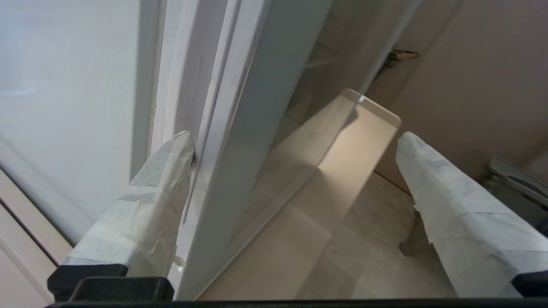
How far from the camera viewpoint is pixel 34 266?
0.26 m

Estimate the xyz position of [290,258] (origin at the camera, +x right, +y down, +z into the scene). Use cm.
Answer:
(2.1, 13.6, 38.7)

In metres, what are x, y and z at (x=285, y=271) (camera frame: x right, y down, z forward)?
(0.013, 0.147, 0.368)

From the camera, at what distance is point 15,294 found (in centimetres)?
23.7

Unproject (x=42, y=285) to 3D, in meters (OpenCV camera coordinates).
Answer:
(-0.204, 0.110, 0.247)

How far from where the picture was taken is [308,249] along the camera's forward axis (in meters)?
0.41

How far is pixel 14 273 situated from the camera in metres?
0.25

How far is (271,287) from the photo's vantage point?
34.5 cm

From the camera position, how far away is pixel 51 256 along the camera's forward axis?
0.26m

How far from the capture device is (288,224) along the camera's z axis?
432 mm

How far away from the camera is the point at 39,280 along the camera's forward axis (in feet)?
0.81

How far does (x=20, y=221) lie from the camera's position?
0.27 m
